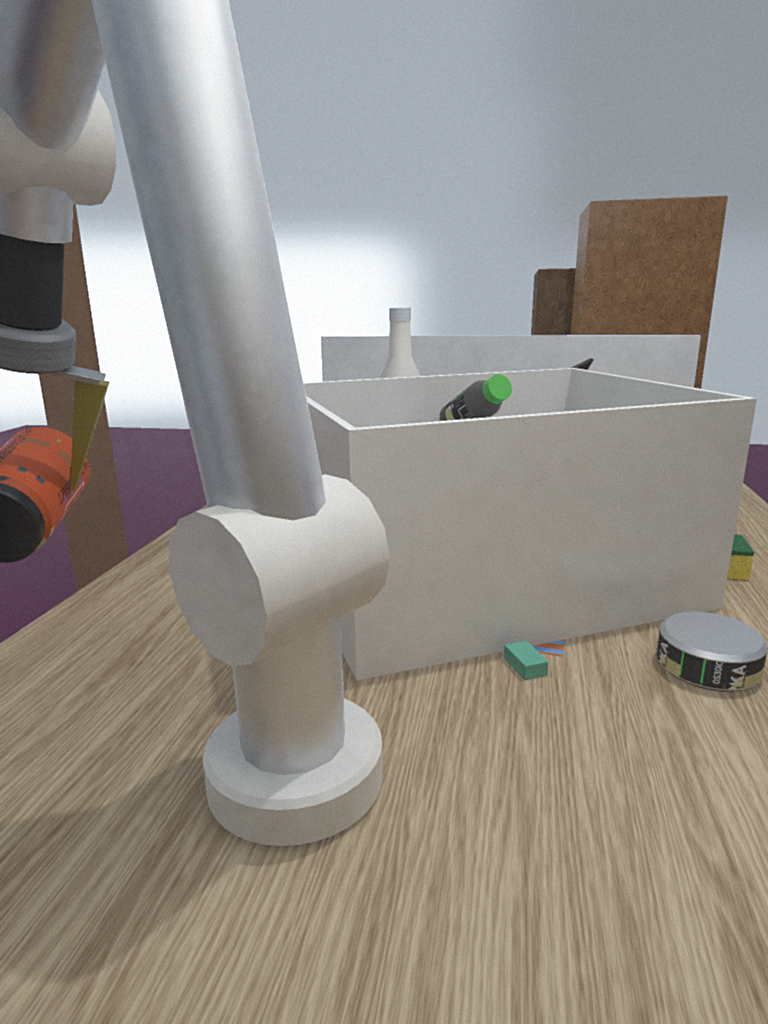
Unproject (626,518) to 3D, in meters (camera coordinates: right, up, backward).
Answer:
(0.227, -0.006, -0.607)

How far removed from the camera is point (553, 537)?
23.11 inches

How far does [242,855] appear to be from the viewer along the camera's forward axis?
15.36 inches

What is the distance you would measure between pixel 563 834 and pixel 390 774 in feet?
0.393

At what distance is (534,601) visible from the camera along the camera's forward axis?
0.602 m

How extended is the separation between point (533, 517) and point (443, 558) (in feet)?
0.295

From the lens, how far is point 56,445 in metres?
0.668

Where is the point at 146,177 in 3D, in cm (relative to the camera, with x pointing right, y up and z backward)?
(-12.2, 17.2, -33.4)

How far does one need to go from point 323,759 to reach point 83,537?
2230mm

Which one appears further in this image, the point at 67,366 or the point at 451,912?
the point at 67,366

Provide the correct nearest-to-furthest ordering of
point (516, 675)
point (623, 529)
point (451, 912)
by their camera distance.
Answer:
point (451, 912), point (516, 675), point (623, 529)

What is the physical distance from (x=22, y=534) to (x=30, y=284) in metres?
0.221

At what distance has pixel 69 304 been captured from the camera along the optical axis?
2.101 metres

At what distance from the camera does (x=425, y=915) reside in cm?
35.1

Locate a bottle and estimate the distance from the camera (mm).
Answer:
[478,399], 733 mm

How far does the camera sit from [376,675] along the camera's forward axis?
57.0 centimetres

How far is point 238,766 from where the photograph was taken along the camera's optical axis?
1.355 ft

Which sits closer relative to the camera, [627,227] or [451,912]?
[451,912]
